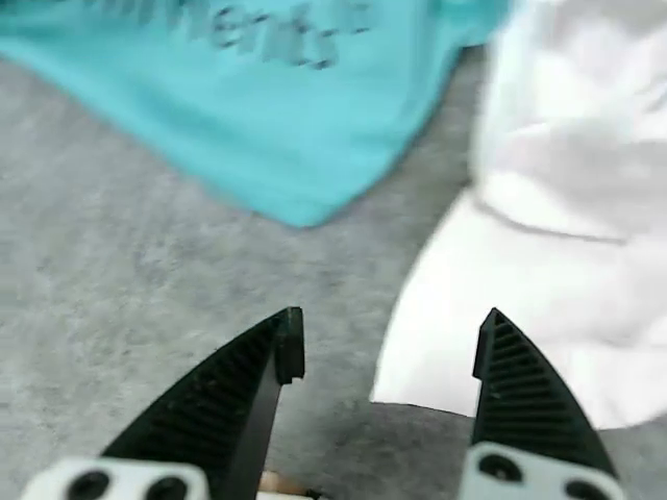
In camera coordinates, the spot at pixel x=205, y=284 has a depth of 0.194m.
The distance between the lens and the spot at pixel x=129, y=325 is 0.199m.
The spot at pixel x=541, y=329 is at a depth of 0.201m.
